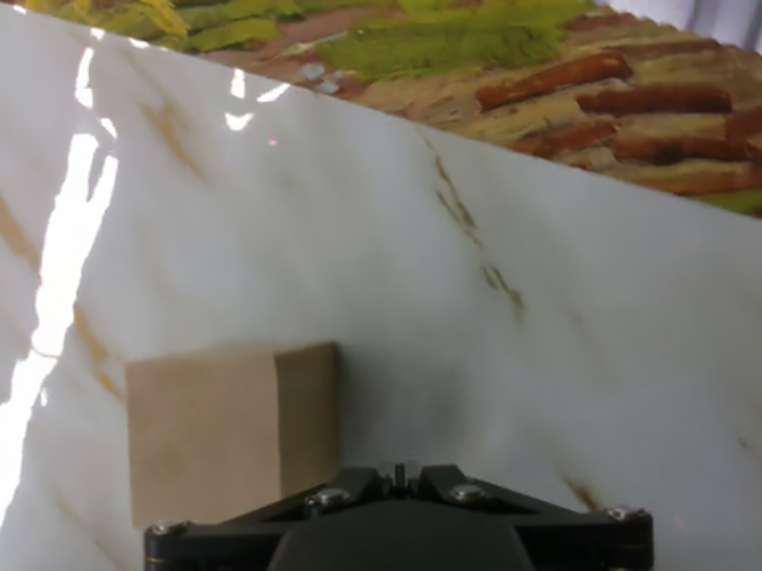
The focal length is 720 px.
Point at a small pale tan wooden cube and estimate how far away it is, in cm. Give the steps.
Position in the image: (229, 432)
Edge pixels: (129, 443), (338, 427)
Apparent size = sqrt((338 - 129)^2 + (443 - 427)^2) = 210 px
Physical size ≈ 8.0 cm
Distance from the camera = focal length * physical size / apparent size = 720 * 8.0 / 210 = 27.4 cm
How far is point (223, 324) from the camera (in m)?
0.316
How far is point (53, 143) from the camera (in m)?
0.337
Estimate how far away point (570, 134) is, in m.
0.282
